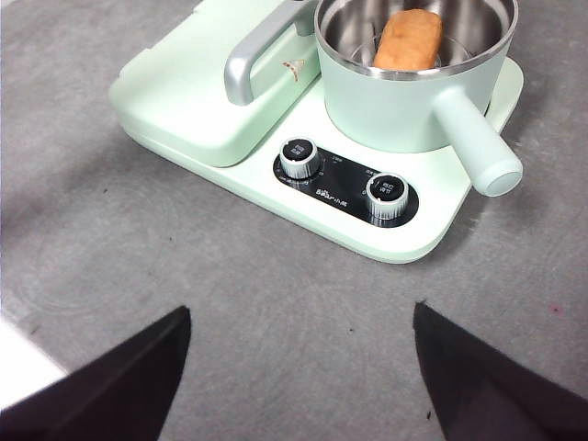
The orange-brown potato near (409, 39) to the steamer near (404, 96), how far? Approx. 0.047 m
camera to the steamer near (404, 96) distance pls Approx. 0.310 m
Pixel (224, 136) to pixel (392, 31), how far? Approx. 0.162 m
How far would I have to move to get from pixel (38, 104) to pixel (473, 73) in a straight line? Approx. 0.552 m
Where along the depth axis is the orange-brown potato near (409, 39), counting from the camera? Approx. 0.318 m
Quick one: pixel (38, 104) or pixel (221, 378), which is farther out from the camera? Pixel (38, 104)
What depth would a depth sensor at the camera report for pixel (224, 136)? Approx. 0.365 m
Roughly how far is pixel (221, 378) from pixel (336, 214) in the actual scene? Approx. 0.162 m
